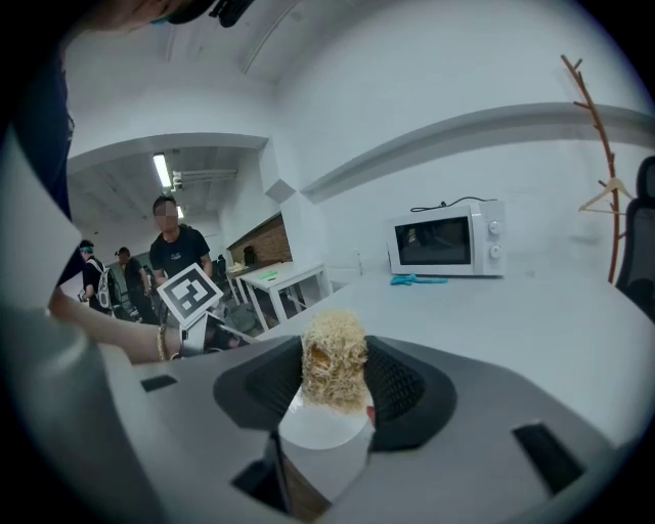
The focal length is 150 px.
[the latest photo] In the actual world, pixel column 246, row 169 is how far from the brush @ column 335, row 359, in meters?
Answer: I'd say 3.25 m.
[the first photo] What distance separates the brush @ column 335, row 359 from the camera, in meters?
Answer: Its depth is about 0.09 m.
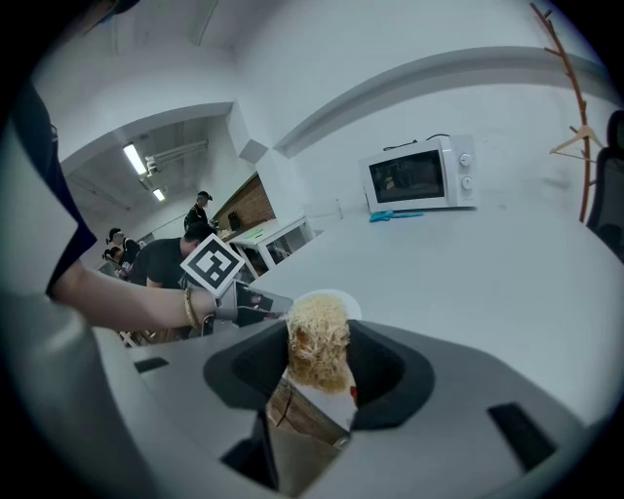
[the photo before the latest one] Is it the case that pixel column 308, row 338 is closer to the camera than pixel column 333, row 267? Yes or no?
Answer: yes
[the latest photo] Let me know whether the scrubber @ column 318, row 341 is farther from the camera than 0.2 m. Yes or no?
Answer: no
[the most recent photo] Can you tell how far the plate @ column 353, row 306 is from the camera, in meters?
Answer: That's 0.22 m.
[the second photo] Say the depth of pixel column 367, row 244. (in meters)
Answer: About 0.42 m from the camera.
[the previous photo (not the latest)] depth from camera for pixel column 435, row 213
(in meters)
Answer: Pixel column 435, row 213 sits about 0.46 m away.
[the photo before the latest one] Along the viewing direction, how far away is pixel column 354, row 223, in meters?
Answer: About 1.28 m from the camera.
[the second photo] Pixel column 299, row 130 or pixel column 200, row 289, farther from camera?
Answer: The more distant is pixel column 299, row 130.
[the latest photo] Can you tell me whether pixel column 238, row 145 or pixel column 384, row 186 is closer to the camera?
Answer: The closer one is pixel column 384, row 186.
